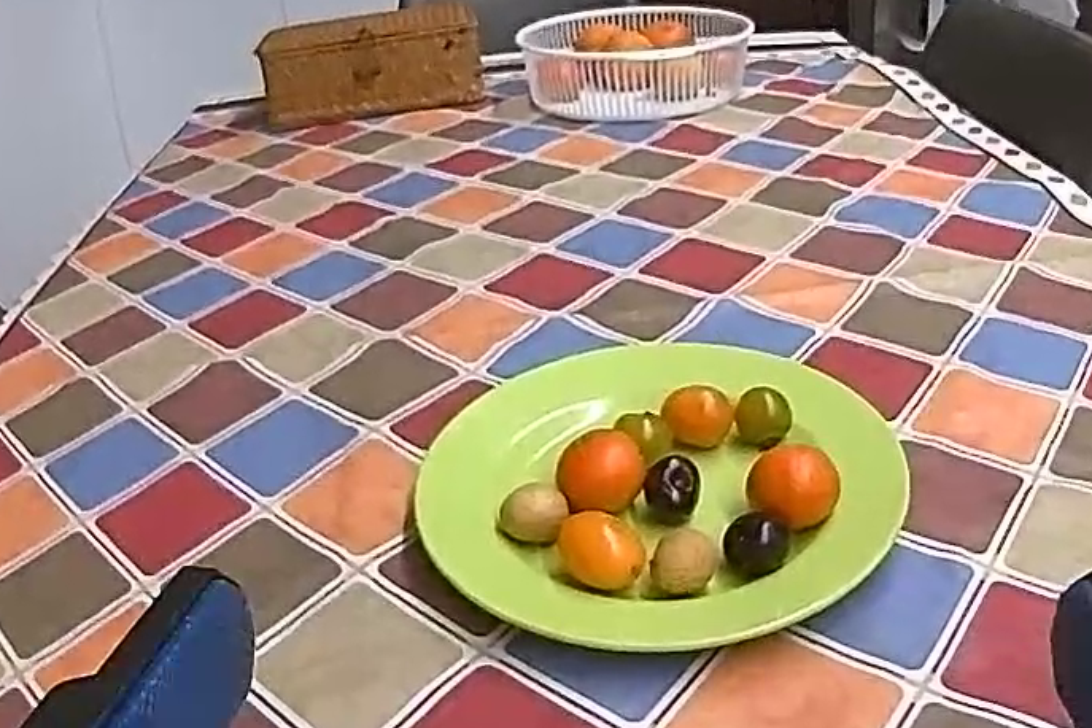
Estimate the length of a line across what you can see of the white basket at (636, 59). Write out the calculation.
Actual size ≈ 24.0 cm
Edges: (522, 63), (748, 56)
Apparent size = √((748 − 522)² + (63 − 56)²) = 226 px
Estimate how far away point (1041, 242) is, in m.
0.69
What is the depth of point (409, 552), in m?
0.42
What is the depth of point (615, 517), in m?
0.43
